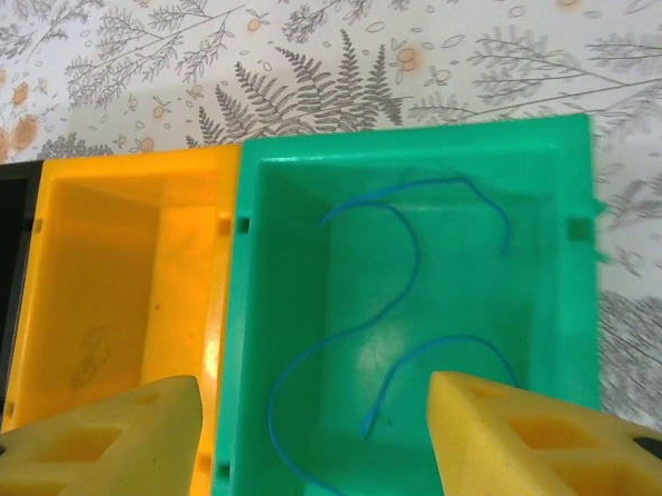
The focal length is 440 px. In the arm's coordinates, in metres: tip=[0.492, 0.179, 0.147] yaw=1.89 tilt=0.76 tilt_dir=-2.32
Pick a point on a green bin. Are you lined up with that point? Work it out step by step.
Green bin: pixel (573, 239)
Going straight down, the gripper lands at: (422, 352)
Gap right in the image ≈ 0.060 m
Gap up in the image ≈ 0.037 m
Image right, in the arm's axes = (cos(yaw), sin(yaw)) = (cos(1.89), sin(1.89)) = (-0.314, 0.949)
Image up, in the arm's axes = (-sin(yaw), cos(yaw)) = (-0.949, -0.314)
Move = gap right × image right + gap up × image up = 0.060 × (-0.314, 0.949) + 0.037 × (-0.949, -0.314) = (-0.054, 0.045) m
Target = tip + move = (0.492, 0.179) + (-0.054, 0.045) = (0.438, 0.224) m
Distance to move = √((-0.054)² + 0.045²) = 0.070 m
Lined up (within 0.02 m)? 0.070 ≥ 0.02, so no
